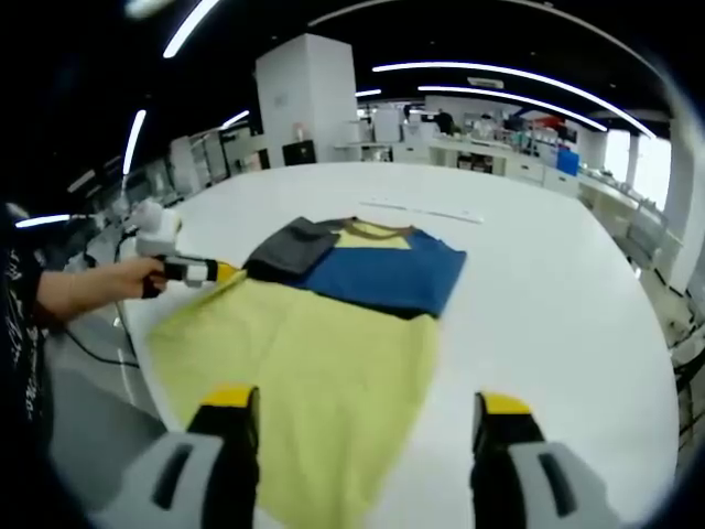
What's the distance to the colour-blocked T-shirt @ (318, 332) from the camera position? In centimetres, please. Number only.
24.0
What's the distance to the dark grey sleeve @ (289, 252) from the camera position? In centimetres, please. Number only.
35.5
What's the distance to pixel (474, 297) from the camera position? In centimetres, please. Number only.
26.4
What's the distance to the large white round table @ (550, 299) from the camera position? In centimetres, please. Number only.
24.0
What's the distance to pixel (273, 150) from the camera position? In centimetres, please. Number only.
290.4
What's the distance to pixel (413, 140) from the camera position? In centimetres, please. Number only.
203.3
